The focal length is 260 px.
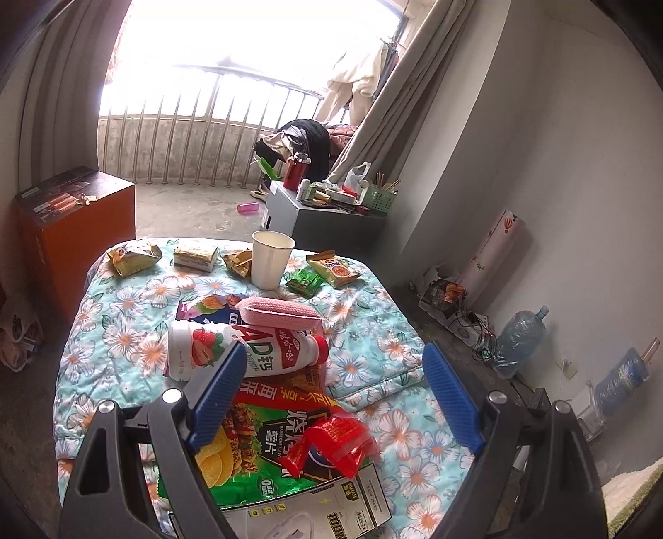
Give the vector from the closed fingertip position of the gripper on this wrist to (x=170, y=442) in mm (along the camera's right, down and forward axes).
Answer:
(-45, 11, -81)

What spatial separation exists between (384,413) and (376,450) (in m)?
0.081

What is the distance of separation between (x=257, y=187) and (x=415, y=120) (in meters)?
1.541

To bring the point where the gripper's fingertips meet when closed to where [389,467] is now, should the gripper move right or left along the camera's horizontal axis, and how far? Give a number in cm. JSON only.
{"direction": "right", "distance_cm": 7.4}

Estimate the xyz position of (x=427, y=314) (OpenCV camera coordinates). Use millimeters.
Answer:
(592, 216, 1491)

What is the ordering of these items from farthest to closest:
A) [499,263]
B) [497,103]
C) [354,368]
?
[499,263]
[497,103]
[354,368]

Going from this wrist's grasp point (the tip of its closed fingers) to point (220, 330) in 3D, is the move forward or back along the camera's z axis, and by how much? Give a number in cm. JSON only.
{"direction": "forward", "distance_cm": 11.4}

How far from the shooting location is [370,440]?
9.20 inches

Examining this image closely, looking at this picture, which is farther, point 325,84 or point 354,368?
point 325,84

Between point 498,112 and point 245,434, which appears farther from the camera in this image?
point 498,112

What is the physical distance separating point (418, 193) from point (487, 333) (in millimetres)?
960

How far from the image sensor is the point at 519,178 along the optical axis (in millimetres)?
1268

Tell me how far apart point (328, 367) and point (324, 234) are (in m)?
0.916

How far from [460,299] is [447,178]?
0.710 m

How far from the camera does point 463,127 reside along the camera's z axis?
1.035m

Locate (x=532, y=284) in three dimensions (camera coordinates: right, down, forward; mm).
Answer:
(1300, 33, 1275)

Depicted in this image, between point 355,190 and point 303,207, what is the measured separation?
1.329 feet

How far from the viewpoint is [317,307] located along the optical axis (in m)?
0.433

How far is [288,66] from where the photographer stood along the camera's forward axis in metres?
1.659

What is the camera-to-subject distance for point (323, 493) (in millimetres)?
175

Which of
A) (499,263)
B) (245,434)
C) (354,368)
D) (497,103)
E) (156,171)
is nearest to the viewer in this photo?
(245,434)

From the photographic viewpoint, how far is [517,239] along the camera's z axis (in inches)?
52.83

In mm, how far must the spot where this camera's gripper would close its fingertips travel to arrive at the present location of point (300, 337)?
184

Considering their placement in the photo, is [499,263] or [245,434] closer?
[245,434]

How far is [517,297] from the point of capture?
1.366 meters

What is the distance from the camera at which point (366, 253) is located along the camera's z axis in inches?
58.07

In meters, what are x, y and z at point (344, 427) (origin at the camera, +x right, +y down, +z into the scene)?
(0.013, 0.155, 0.235)
